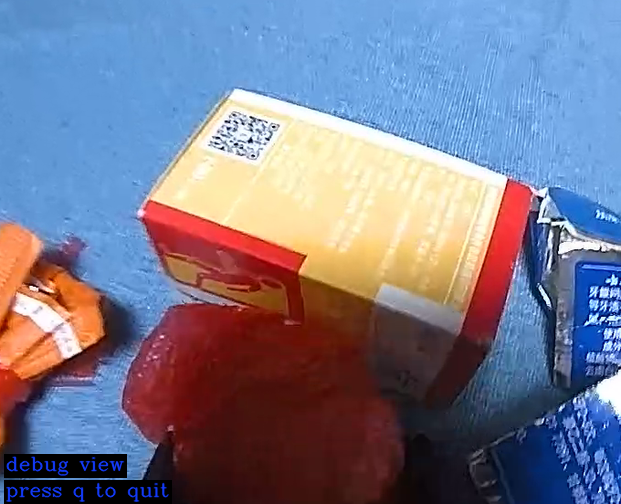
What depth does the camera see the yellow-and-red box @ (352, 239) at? Around 113 mm.
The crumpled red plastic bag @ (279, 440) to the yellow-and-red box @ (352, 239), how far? Around 42 mm.
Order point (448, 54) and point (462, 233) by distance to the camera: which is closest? Point (462, 233).
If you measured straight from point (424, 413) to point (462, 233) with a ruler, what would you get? Around 52 mm.
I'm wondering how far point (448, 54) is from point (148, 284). Around 161 mm.
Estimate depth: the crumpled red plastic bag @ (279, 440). Around 95 mm.
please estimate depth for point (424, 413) Around 139 mm.
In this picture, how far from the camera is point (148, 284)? Around 160 mm.
